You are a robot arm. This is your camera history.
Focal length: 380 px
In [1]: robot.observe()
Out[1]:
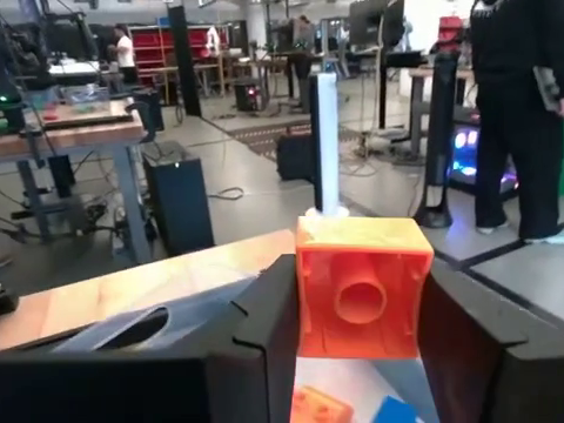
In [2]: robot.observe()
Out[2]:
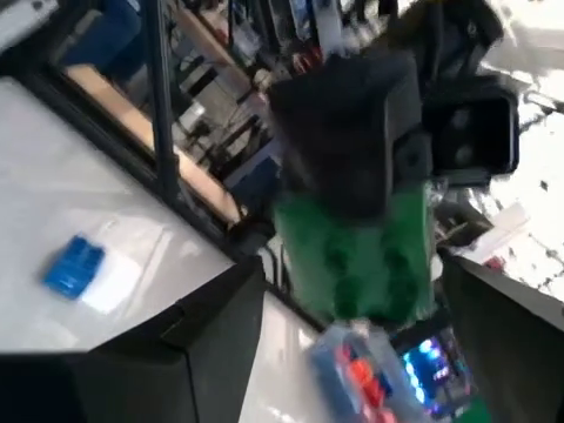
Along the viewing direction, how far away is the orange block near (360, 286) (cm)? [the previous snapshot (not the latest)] 9
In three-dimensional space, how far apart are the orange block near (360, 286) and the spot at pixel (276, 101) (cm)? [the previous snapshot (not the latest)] 541
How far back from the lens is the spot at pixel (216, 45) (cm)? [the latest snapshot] 165
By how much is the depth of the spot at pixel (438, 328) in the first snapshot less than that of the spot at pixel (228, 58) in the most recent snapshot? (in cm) 158
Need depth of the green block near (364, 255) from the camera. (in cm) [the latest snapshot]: 11
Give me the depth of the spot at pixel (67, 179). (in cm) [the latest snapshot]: 42
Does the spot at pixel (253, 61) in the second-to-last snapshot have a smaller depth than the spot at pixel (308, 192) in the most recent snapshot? No
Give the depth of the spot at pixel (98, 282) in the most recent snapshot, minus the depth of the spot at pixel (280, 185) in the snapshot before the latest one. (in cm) -264
